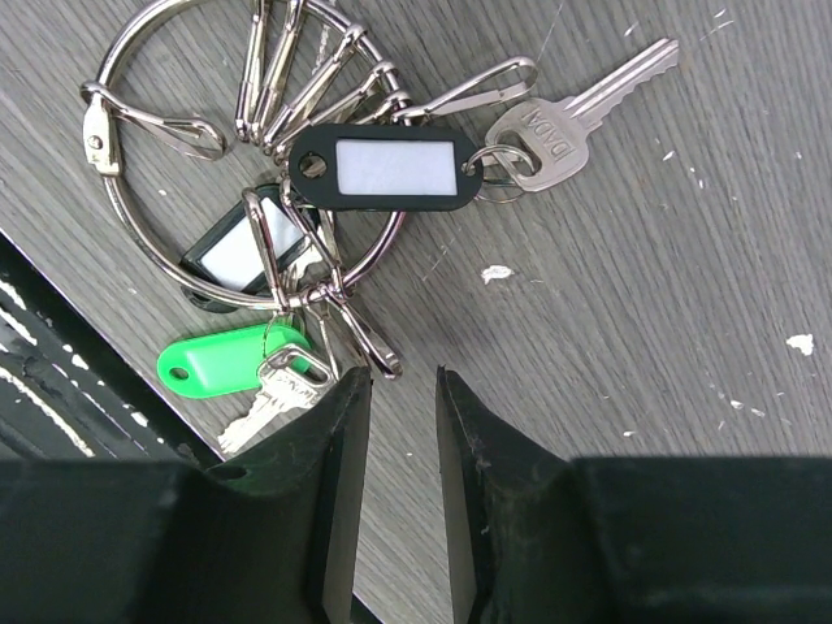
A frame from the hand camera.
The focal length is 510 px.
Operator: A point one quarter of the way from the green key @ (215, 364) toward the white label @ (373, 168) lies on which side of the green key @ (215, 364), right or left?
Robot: right
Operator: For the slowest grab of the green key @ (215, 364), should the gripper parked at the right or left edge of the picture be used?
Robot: right
